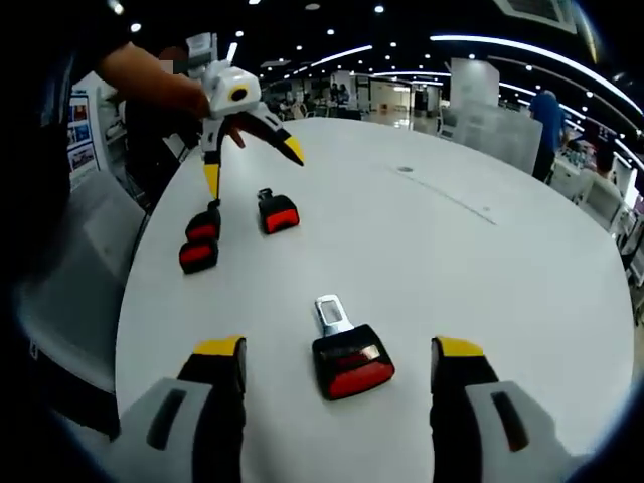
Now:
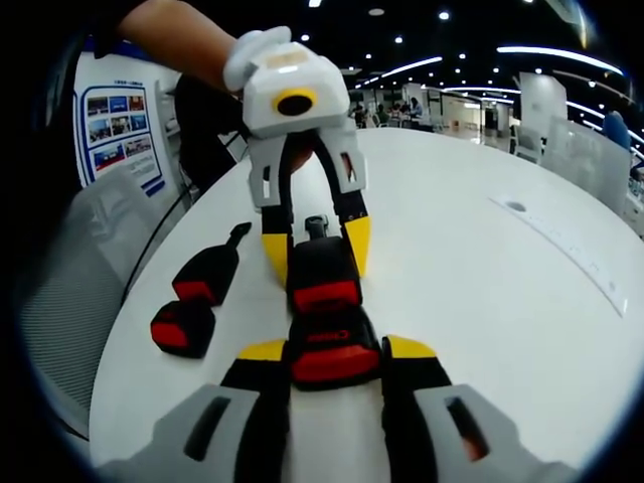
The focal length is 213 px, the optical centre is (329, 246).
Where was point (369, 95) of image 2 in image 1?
[297, 84]
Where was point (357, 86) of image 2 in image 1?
[286, 76]
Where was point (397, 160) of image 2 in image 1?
[320, 147]
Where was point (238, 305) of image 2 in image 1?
[231, 238]
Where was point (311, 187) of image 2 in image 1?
[257, 173]
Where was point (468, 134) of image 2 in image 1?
[396, 115]
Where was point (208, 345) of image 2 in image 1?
[220, 259]
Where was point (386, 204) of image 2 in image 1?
[311, 177]
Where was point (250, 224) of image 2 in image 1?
[221, 200]
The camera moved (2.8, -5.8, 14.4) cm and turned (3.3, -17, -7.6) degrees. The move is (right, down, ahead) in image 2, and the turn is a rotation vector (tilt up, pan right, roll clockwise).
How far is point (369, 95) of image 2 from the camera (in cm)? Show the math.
Same point in image 1: (297, 84)
Lens distortion: too large to triangulate
Depth by eye: about 509.2 cm
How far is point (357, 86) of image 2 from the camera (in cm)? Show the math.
Same point in image 1: (286, 76)
Lens distortion: too large to triangulate
Depth by eye: about 499.1 cm
